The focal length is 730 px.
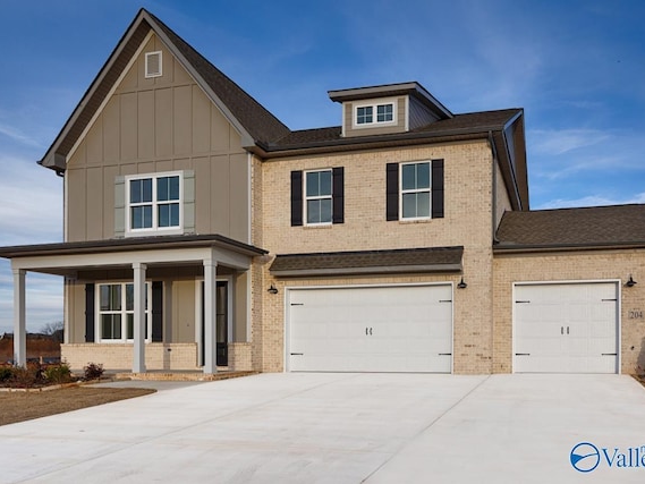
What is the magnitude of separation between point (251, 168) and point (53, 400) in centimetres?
839

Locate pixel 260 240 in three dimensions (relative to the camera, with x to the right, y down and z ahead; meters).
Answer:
(-1.74, -0.03, 20.33)

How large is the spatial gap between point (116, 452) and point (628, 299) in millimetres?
13809

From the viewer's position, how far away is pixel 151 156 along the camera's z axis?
2067 centimetres

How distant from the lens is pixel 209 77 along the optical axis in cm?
2063

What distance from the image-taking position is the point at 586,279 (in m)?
18.4

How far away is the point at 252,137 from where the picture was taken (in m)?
19.5

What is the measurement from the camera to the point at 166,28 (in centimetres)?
2071

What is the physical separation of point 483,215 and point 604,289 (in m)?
3.54

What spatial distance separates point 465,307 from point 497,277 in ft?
3.97

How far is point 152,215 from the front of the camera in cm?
2046

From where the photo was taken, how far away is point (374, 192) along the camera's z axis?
19.7 meters

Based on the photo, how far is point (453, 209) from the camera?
19.0 m

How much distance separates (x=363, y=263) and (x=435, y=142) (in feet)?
12.2

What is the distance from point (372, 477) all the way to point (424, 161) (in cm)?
1317

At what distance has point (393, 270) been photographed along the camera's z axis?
1879 centimetres

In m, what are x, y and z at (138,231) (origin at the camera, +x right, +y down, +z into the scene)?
(-5.15, -0.29, 20.42)

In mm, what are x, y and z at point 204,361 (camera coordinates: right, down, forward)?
(-3112, 3142, 19211)
